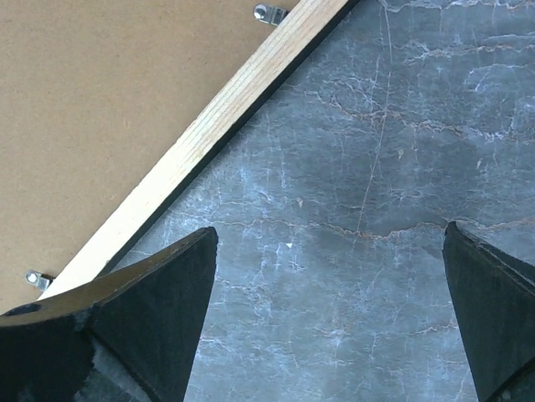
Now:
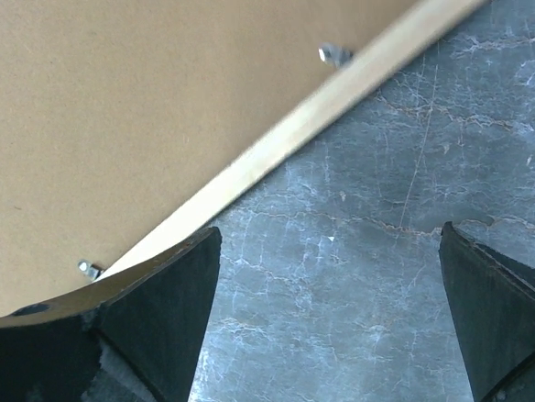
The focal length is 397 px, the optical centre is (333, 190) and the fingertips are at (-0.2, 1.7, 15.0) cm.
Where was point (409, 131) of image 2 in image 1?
[363, 137]
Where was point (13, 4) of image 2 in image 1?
out of view
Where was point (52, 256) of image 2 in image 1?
out of view
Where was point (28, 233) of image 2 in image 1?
out of view
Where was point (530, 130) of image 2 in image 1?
[479, 135]
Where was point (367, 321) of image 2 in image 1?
[327, 326]
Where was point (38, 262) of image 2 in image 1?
out of view
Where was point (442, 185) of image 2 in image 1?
[398, 189]
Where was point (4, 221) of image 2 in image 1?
out of view
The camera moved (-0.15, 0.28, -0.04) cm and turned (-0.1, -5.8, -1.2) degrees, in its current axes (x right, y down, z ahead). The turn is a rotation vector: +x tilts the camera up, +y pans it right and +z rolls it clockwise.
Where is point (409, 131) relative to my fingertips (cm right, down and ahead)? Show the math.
Match in image 1: (363, 137)
Lens distortion: small
Corrected for the turn = (363, 137) rotated by (0.1, 5.8, 1.2) degrees = (405, 137)
Parallax in y = 137 - 131 = 6 px, too small to triangulate
Depth ≈ 19.8 cm
Right of the camera = (x - centre x) × depth / focal length = (409 - 333) × 19.8 / 397 = 3.8 cm
Down from the camera = (y - centre y) × depth / focal length = (131 - 190) × 19.8 / 397 = -2.9 cm
From the fingertips = (right, down, depth) - fingertips = (3.8, -2.9, 19.8) - (-0.2, 1.7, 15.0) = (4.0, -4.6, 4.8) cm
Between the fingers? no
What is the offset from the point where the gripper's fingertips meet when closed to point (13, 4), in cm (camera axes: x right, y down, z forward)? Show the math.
Match in image 1: out of view, so can't triangulate
Depth ≈ 22.0 cm
Right of the camera ≈ -17.9 cm
Down from the camera ≈ -10.4 cm
From the fingertips = (right, down, depth) - fingertips = (-17.9, -10.4, 22.0) - (-0.2, 1.7, 15.0) = (-17.7, -12.1, 7.0) cm
Between the fingers? no
